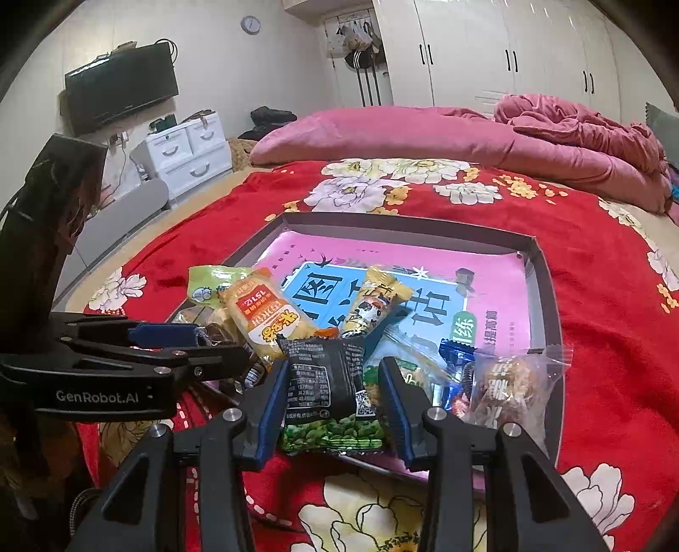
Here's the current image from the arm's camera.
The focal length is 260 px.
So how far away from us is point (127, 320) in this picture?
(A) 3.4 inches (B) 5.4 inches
(B) 5.4 inches
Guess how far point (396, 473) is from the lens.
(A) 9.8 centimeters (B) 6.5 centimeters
(A) 9.8 centimeters
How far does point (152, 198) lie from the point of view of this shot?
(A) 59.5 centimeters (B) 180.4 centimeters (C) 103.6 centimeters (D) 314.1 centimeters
(C) 103.6 centimeters
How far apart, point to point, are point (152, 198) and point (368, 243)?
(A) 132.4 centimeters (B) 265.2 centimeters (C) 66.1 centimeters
(A) 132.4 centimeters
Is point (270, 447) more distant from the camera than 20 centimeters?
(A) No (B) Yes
(A) No
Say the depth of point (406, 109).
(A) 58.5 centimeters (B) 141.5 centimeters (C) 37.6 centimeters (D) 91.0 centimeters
(A) 58.5 centimeters
